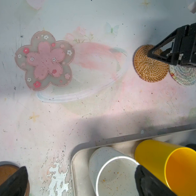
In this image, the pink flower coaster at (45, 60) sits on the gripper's left.
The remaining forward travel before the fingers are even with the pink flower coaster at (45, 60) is 0.248 metres.
